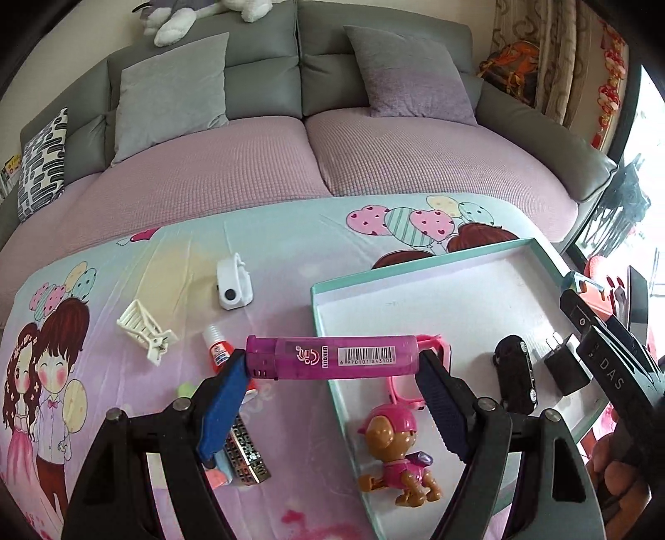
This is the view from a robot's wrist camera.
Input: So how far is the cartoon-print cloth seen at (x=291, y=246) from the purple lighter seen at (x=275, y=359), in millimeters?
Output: 193 mm
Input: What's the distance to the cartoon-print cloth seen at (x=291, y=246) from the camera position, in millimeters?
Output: 284 mm
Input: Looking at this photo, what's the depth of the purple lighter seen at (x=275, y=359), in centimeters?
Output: 10.7 cm
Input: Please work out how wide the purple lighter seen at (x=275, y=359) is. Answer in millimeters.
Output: 19 mm
